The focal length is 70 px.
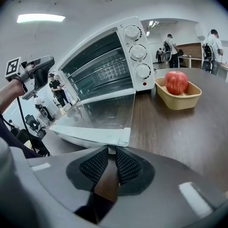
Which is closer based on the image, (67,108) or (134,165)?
(134,165)

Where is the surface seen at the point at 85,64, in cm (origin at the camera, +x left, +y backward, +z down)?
(11.9, -22.6, -20.3)

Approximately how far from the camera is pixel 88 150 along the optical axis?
0.082 metres

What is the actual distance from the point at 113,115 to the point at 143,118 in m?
0.085

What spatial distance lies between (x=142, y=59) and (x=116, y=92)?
0.164m

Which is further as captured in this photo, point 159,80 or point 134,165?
point 159,80

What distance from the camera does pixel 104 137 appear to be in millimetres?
111

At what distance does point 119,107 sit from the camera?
0.215 meters

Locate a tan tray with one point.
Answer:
[181, 100]

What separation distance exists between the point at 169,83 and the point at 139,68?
10.5 centimetres

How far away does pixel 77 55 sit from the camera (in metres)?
0.210

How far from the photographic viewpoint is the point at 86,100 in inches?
14.21

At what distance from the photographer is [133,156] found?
0.230ft

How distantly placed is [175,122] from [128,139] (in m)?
0.125

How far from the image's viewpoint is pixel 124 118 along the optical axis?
17.8 cm

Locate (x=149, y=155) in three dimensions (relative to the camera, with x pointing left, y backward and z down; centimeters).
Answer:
(-4.4, -6.9, 5.0)

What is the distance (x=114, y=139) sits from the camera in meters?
0.104

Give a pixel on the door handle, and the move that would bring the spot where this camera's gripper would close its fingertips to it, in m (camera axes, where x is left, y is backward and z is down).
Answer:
[92, 135], offset (0.034, -0.010, -0.009)
